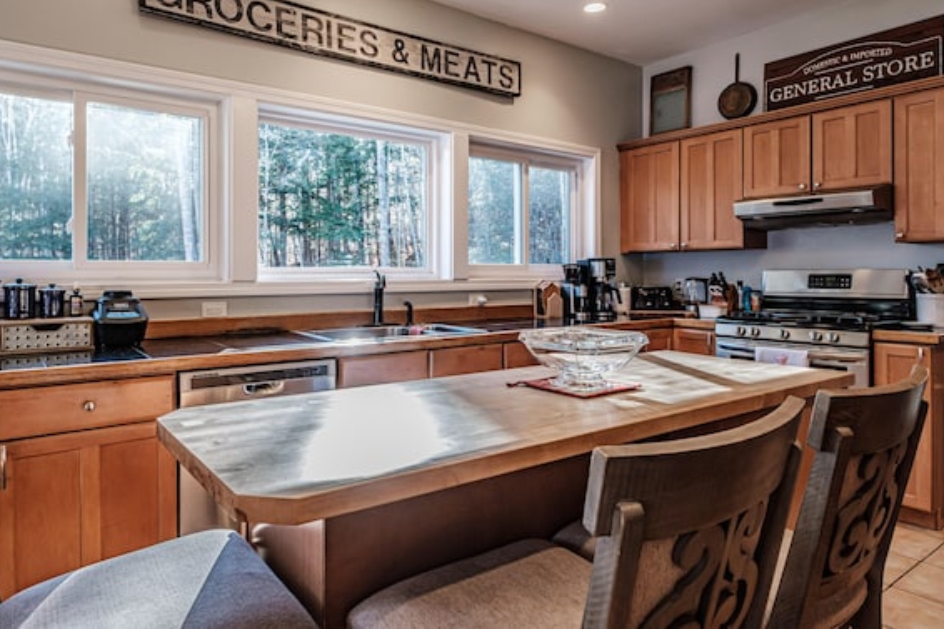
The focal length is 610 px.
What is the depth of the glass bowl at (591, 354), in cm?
157.5
